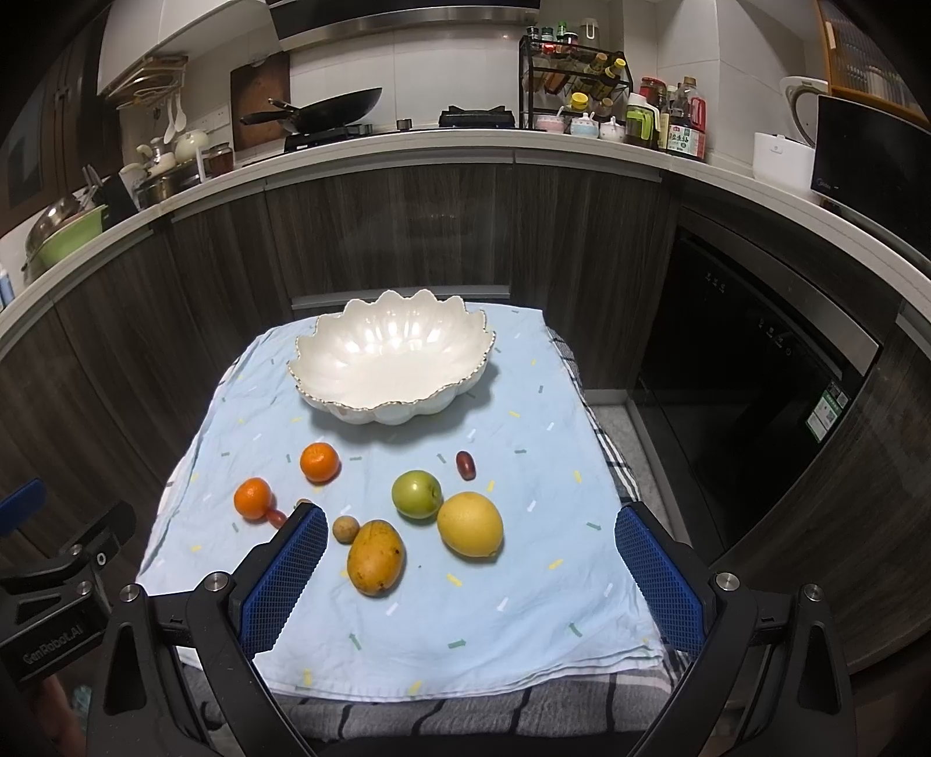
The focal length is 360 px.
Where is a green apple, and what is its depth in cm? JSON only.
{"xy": [415, 492], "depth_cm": 31.9}
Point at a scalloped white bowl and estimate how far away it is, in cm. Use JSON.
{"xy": [393, 358], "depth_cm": 53.6}
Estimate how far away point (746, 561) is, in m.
0.47
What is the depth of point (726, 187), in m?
0.43
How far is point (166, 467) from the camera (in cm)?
73.5
